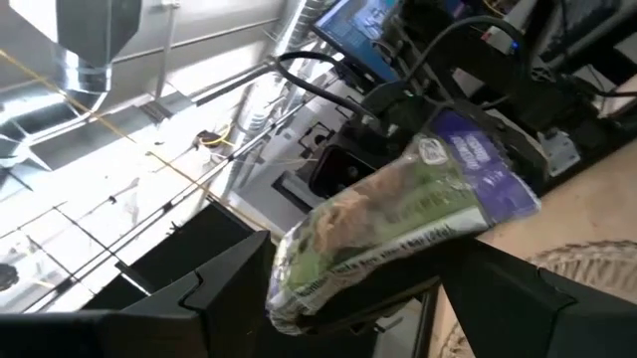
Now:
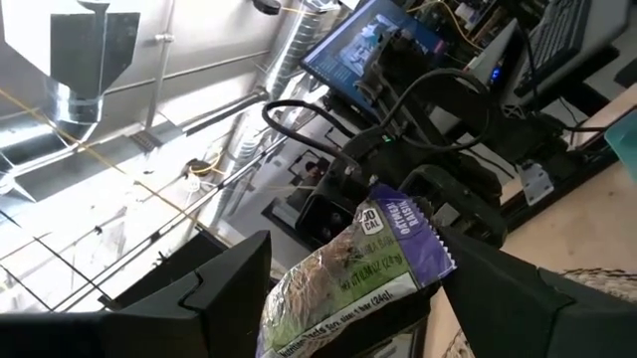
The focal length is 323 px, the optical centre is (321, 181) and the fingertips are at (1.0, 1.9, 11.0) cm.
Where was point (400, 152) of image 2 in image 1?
[422, 109]
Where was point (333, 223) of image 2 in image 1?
[349, 178]
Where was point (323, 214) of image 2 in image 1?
[339, 168]
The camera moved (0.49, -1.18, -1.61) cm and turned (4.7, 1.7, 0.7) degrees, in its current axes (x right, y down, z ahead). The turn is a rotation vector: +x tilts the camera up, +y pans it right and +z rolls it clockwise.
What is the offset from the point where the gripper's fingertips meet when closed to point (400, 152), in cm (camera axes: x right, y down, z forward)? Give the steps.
Match in image 1: (422, 109)
Lens distortion: small
Corrected for the turn = (422, 109) rotated by (-4.7, -1.7, -0.7) degrees = (409, 136)
Disparity in y = 136 - 152 = -16 px
Pixels from centre = 136 - 181 = -45 px
Depth = (focal length * move down - pixels from centre * move ahead) / disparity = (323 * (-1.18) - (-45) * (-1.61)) / (-16) = (-381.14 - 72.45) / (-16) = -453.59 / (-16) = 28.3 cm
Right of the camera = (x - centre x) * depth / focal length = (400 - 321) * 28.3 / 323 = 6.9 cm
Down from the camera = (y - centre y) * depth / focal length = (152 - 181) * 28.3 / 323 = -2.5 cm
Offset = (right, down, depth) - fingertips = (6.9, -2.5, 28.3) - (1.0, 1.9, 11.0) = (5.9, -4.4, 17.3) cm
Between the fingers? no
